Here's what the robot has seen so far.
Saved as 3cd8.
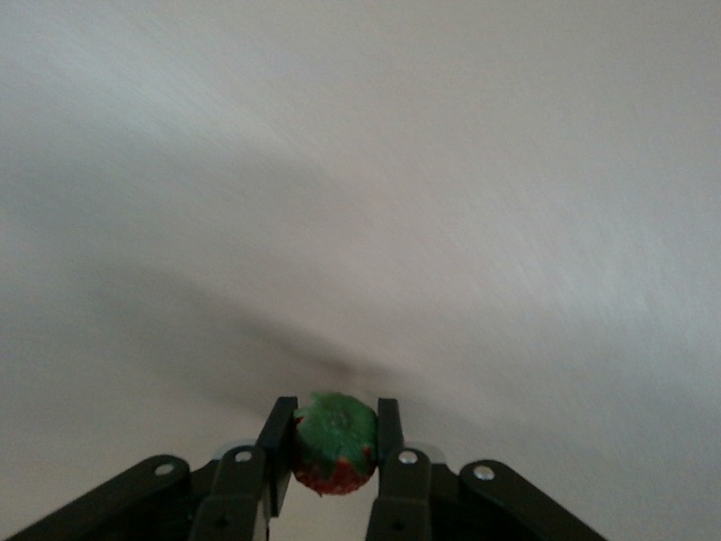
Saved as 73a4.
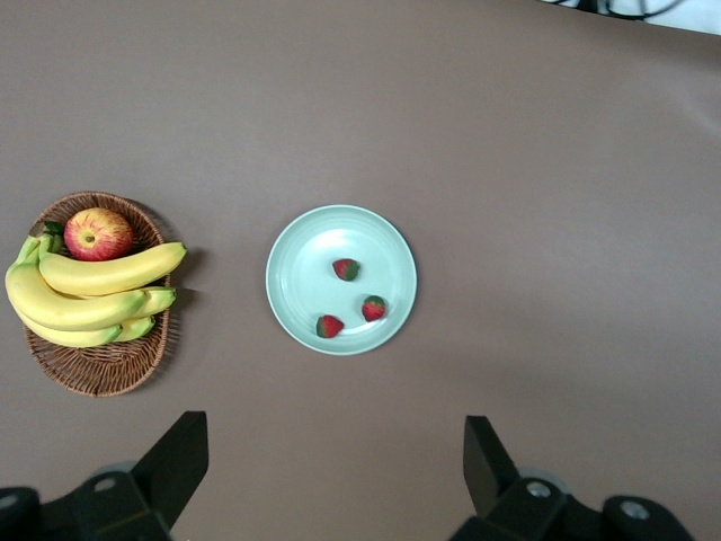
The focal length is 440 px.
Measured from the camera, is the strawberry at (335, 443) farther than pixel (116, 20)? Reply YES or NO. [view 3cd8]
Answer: NO
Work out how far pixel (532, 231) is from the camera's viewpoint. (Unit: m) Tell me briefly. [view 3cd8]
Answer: Pixel (532, 231) sits 0.167 metres from the camera.
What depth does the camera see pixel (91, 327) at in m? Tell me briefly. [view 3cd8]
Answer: Pixel (91, 327) is at a depth of 0.177 metres.
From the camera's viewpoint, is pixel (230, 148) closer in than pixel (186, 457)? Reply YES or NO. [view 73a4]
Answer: NO
